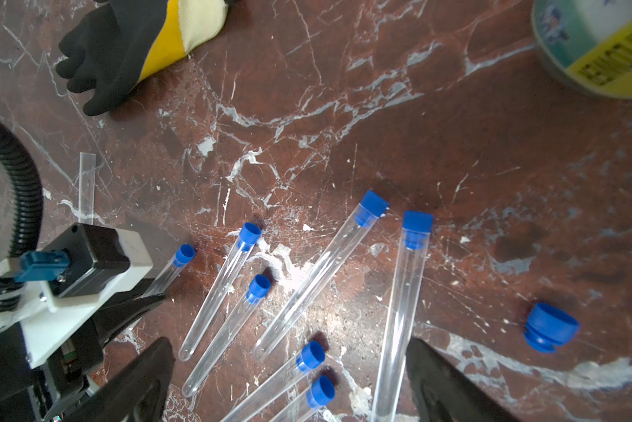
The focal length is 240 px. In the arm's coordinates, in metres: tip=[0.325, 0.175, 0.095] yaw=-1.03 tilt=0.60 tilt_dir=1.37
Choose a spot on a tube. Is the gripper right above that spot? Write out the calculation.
Tube: pixel (417, 222)
Spot straight below the gripper: (342, 278)
Error right in the image: about 0.047 m
Error up in the image: about 0.043 m
Image right, in the arm's axes = (cos(yaw), sin(yaw)) = (cos(-1.03), sin(-1.03)) = (0.515, -0.857)
Image up, in the arm's axes = (-sin(yaw), cos(yaw)) = (0.857, 0.515)
Move = error right * image right + error up * image up = 0.047 * (0.515, -0.857) + 0.043 * (0.857, 0.515) = (0.061, -0.018) m
Goal = tip + move = (0.325, 0.175) + (0.061, -0.018) = (0.386, 0.157) m
Distance to move = sqrt(0.061^2 + (-0.018)^2) = 0.064 m
Lined up (within 0.02 m)? 0.064 >= 0.02, so no
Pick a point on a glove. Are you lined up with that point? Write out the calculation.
Glove: pixel (129, 37)
Spot straight below the gripper: (342, 278)
Error right in the image: about -0.203 m
Error up in the image: about 0.196 m
Image right, in the arm's axes = (cos(yaw), sin(yaw)) = (cos(-1.03), sin(-1.03)) = (0.515, -0.857)
Image up, in the arm's axes = (-sin(yaw), cos(yaw)) = (0.857, 0.515)
Move = error right * image right + error up * image up = -0.203 * (0.515, -0.857) + 0.196 * (0.857, 0.515) = (0.063, 0.275) m
Goal = tip + move = (0.325, 0.175) + (0.063, 0.275) = (0.388, 0.450) m
Distance to move = sqrt(0.063^2 + 0.275^2) = 0.282 m
Lined up (within 0.02 m)? 0.282 >= 0.02, so no
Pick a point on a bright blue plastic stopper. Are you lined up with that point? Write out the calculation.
Bright blue plastic stopper: pixel (373, 204)
Spot straight below the gripper: (342, 278)
Error right in the image: about 0.022 m
Error up in the image: about 0.052 m
Image right, in the arm's axes = (cos(yaw), sin(yaw)) = (cos(-1.03), sin(-1.03)) = (0.515, -0.857)
Image up, in the arm's axes = (-sin(yaw), cos(yaw)) = (0.857, 0.515)
Move = error right * image right + error up * image up = 0.022 * (0.515, -0.857) + 0.052 * (0.857, 0.515) = (0.056, 0.008) m
Goal = tip + move = (0.325, 0.175) + (0.056, 0.008) = (0.381, 0.183) m
Distance to move = sqrt(0.056^2 + 0.008^2) = 0.057 m
Lined up (within 0.02 m)? 0.057 >= 0.02, so no
